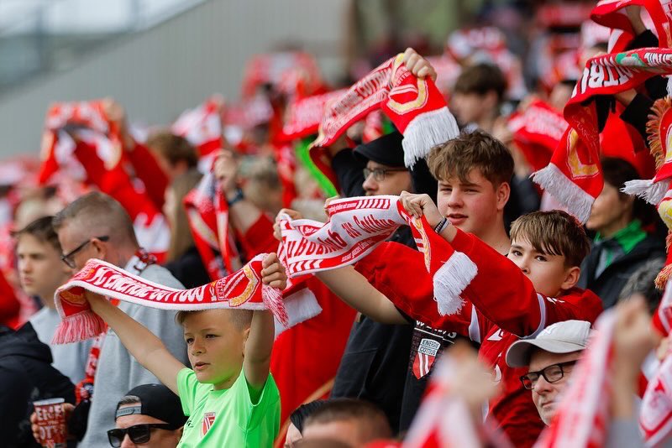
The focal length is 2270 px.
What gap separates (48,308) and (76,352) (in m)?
0.82

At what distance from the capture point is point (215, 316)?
8117 millimetres

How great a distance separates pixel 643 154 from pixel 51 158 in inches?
301

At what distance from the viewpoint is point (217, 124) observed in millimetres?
17516

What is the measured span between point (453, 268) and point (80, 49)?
25430mm

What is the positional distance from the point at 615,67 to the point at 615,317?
3.83 metres

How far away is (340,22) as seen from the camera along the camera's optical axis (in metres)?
33.0

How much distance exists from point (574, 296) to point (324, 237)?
35.6 inches

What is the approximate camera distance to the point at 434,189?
9.15 metres

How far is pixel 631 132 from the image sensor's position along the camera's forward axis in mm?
9656

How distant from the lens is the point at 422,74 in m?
9.16

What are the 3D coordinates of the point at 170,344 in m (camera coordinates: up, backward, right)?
(-0.51, -9.55, -0.69)

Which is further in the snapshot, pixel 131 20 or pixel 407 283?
pixel 131 20

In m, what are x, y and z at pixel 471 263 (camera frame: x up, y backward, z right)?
(-0.12, -6.83, 0.41)

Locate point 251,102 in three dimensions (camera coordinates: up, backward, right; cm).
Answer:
(133, -2494, -93)

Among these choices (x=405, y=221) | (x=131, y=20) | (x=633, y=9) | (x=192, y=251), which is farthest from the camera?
(x=131, y=20)

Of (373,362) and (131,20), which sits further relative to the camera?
(131,20)

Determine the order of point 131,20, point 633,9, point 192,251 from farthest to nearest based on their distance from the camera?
point 131,20 → point 192,251 → point 633,9

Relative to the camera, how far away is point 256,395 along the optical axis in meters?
7.64

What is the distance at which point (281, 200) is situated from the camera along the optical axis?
44.9 ft

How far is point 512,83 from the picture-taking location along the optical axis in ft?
61.8

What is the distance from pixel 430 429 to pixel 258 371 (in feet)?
10.4

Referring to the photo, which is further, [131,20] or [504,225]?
[131,20]
